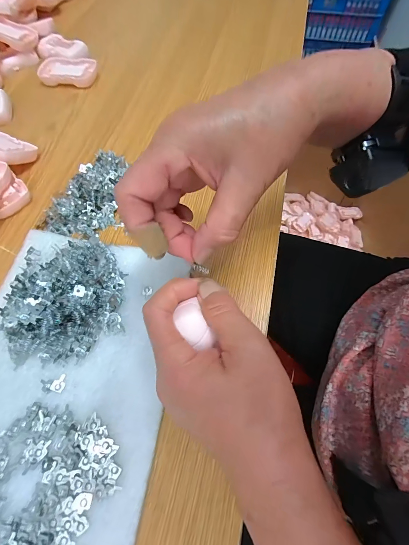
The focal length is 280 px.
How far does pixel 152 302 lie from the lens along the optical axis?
0.186 m

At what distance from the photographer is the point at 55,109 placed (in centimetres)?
43.4

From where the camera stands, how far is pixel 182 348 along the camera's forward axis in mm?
172

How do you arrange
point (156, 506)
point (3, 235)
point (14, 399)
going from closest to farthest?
point (156, 506), point (14, 399), point (3, 235)

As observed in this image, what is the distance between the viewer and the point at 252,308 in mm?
277

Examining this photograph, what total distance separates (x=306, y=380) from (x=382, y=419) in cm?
19.4

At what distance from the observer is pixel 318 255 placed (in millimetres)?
485

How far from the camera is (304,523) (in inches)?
5.48

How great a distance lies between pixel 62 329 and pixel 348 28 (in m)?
2.122

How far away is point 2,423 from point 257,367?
0.728 feet

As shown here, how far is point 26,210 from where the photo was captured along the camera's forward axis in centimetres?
34.1

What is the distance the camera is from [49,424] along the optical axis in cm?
22.8

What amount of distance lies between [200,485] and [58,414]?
0.126 meters

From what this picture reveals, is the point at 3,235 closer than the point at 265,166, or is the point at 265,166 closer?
the point at 265,166

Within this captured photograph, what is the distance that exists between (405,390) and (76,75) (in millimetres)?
589

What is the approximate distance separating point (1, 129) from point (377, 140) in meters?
0.484

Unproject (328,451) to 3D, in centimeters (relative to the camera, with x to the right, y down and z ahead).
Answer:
(12.7, 18.4, 28.9)

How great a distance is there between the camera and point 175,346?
0.558 feet

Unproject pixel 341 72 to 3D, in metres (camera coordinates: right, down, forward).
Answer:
(0.083, -0.121, 0.171)

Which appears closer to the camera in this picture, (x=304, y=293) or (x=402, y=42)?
(x=304, y=293)

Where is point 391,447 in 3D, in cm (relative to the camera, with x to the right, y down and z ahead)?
(14.8, 13.8, 22.3)

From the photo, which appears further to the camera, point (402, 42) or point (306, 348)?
point (402, 42)

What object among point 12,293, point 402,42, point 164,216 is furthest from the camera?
point 402,42
